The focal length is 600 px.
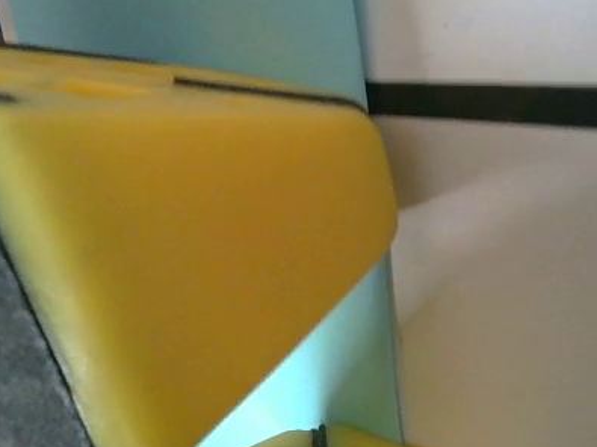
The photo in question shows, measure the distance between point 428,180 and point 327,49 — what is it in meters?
0.021

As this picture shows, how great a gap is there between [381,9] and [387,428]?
5.6cm

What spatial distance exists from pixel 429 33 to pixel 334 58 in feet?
0.045

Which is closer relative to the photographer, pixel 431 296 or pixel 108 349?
pixel 108 349

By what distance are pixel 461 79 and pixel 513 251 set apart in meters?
0.019

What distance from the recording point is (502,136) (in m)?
0.062

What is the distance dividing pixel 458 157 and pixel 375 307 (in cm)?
2.5

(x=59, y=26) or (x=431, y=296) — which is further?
(x=59, y=26)

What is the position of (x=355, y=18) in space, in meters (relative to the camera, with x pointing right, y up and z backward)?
(0.007, 0.024, -0.071)

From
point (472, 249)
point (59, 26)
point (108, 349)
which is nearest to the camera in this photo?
point (108, 349)

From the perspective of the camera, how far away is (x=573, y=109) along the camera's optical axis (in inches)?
2.20

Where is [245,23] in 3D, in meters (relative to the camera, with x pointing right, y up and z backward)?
(-0.007, 0.028, -0.084)

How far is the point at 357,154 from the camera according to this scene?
0.205ft

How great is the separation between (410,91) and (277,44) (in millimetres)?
22

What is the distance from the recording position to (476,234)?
0.219 ft

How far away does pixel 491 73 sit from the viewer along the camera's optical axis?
0.199 feet

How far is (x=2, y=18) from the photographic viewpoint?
139 mm

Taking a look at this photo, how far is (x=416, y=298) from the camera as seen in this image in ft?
0.246

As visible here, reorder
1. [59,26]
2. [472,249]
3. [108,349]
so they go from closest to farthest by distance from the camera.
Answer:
[108,349]
[472,249]
[59,26]

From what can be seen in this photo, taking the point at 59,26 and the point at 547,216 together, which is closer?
the point at 547,216

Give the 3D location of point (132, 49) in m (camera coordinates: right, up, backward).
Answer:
(-0.029, 0.030, -0.104)

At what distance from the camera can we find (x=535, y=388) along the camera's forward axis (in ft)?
0.217

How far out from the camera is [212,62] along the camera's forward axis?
91mm
